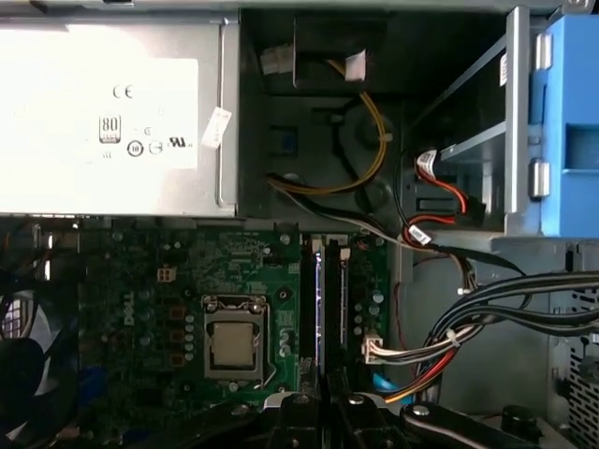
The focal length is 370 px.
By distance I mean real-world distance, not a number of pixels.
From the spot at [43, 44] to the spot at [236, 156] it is 89 mm.
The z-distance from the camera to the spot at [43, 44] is 145 mm.
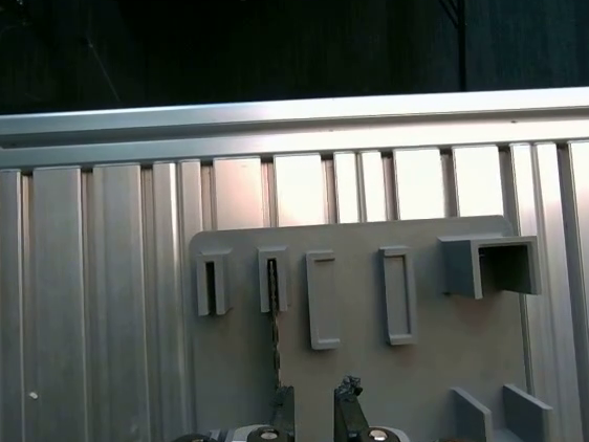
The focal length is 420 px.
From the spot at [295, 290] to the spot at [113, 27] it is 1104 mm.
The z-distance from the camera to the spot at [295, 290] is 261 mm.
